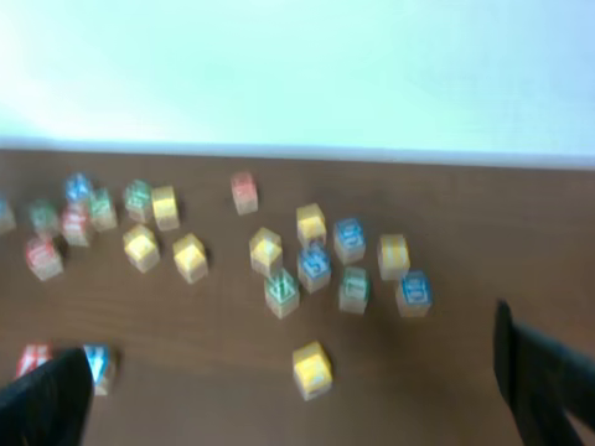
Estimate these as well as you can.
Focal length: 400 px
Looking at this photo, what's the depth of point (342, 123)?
About 0.607 m.
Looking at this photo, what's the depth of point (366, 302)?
About 0.497 m.
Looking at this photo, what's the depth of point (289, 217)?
About 0.579 m.
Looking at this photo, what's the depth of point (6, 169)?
About 0.621 m.
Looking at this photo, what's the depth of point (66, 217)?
About 0.525 m.
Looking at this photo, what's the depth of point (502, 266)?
About 0.539 m.
